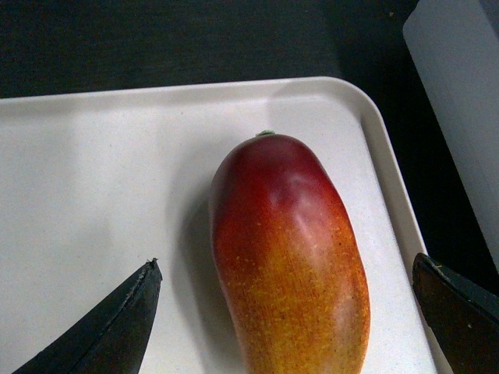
**left/right distance from the fingertips to the dark red mango
Use inches. Reply in plain English.**
For the dark red mango: 0.1 in to the right.

**Left or right of the claw is the beige tray? Reply in plain English.**
It's left for the beige tray.

**How far should the end effector advance along its axis to be level with the beige tray, in inches? Reply in plain English.**
3.3 in from the fingertips.

**What's the camera depth reading for the dark red mango, in inches? Reply in plain English.**
Depth: 4.2 in.

